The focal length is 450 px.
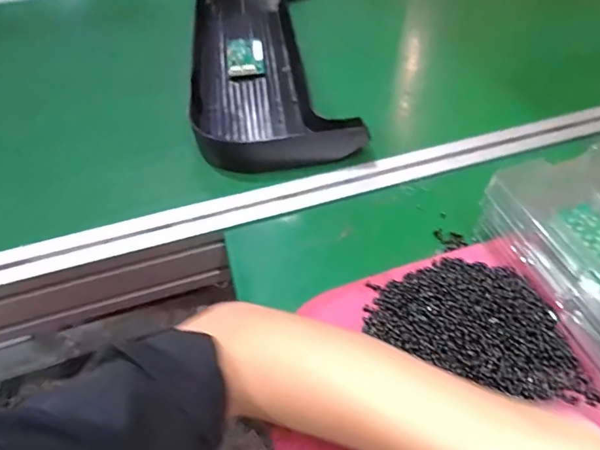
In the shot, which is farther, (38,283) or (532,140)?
(532,140)

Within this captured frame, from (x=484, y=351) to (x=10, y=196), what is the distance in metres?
1.274

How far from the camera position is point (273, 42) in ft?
2.265

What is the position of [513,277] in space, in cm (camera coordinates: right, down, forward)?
(17.3, 4.3, 35.3)

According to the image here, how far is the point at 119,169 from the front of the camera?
1423mm

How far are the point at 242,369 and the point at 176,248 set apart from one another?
0.214 meters

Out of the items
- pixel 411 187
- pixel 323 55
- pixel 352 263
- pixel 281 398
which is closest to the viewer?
pixel 281 398

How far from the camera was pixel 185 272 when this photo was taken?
1.560 feet

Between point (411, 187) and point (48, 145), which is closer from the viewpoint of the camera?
point (411, 187)

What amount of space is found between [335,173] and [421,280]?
16.4 centimetres

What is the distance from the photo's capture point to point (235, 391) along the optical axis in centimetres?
25.2

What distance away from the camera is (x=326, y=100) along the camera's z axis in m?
0.580

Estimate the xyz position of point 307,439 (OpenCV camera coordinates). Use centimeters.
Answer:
(0.5, 14.0, 29.5)

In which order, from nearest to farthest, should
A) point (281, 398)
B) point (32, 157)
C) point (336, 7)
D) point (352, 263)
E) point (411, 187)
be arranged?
point (281, 398) < point (352, 263) < point (411, 187) < point (336, 7) < point (32, 157)

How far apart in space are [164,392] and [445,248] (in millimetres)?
271

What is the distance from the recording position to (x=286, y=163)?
478mm

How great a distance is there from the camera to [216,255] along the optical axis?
0.476 meters

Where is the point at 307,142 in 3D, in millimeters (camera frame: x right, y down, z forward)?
(9, -85, 466)

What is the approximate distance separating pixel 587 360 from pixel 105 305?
442mm

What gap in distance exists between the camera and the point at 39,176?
1.272 m

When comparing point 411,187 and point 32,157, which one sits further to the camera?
point 32,157

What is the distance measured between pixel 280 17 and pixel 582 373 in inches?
25.03

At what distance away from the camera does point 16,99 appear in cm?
106.6
